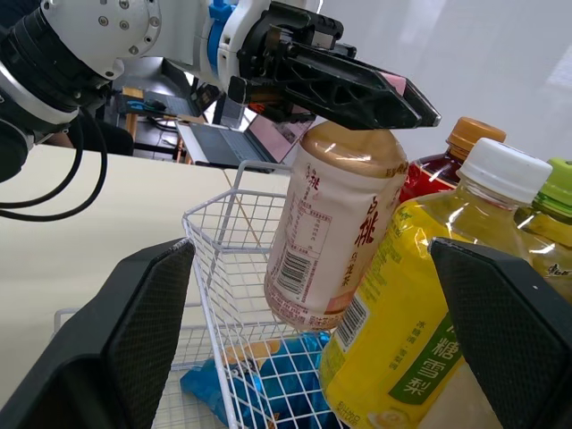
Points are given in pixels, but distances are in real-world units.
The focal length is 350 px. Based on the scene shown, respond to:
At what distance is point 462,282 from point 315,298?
13.1 cm

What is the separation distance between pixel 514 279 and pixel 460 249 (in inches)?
0.78

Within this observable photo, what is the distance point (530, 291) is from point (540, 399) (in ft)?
0.06

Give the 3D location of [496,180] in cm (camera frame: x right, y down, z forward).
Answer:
(8.1, -1.4, 13.3)

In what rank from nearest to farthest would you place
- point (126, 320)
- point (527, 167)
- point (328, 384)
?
point (126, 320)
point (527, 167)
point (328, 384)

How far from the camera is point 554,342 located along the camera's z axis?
2.35 inches

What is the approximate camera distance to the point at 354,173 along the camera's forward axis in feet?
0.55

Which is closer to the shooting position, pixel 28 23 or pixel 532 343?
pixel 532 343

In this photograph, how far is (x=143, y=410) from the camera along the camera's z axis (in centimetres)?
6.8

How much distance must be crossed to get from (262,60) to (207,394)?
0.25 metres

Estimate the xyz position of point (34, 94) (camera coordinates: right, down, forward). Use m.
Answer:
(-0.165, -0.080, 0.226)

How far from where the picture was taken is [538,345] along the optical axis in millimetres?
62

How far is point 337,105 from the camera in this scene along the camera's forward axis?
16.7 cm

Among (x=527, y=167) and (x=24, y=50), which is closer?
(x=527, y=167)

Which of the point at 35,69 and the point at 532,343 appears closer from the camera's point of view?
the point at 532,343

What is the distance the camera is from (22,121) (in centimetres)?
23.3

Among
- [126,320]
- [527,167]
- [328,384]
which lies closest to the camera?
[126,320]

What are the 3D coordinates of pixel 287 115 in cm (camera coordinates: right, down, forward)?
(0.1, -5.8, 20.1)

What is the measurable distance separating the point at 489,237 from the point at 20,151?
285mm

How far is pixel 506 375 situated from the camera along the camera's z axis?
7.0cm

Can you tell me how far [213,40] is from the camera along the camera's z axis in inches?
8.44

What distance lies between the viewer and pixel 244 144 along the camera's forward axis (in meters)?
1.13

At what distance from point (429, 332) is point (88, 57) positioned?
0.25 metres
